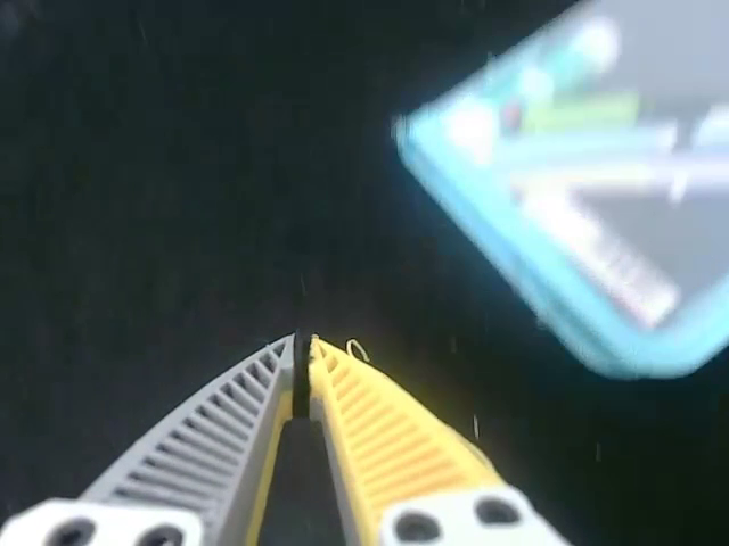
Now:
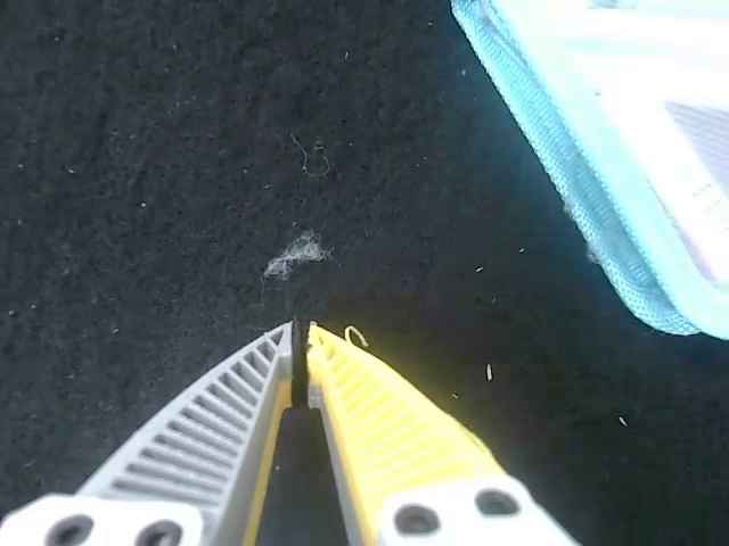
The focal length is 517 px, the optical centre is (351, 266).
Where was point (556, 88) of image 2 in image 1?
[485, 204]
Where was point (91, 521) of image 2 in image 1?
on the gripper
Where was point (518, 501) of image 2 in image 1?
on the gripper
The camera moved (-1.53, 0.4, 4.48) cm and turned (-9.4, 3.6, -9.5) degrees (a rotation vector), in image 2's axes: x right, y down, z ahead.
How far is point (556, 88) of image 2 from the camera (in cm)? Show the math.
Same point in image 1: (485, 204)
Lens distortion: small
With the camera's turn undone = (485, 204) rotated by (9.4, -3.6, 9.5) degrees = (470, 138)
Parallax in x = 470 - 556 = -86 px
Pixels from centre = 470 - 351 = 119 px
Depth = (focal length * move right - pixels from centre * move ahead) / parallax = (517 * (-1.53) - 119 * 4.48) / (-86) = (-791.01 - 533.12) / (-86) = -1324.13 / (-86) = 15.4 cm
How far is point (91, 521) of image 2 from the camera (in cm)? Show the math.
Same point in image 1: it moves with the camera, so can't triangulate
Depth by eye ~ 7.3 cm
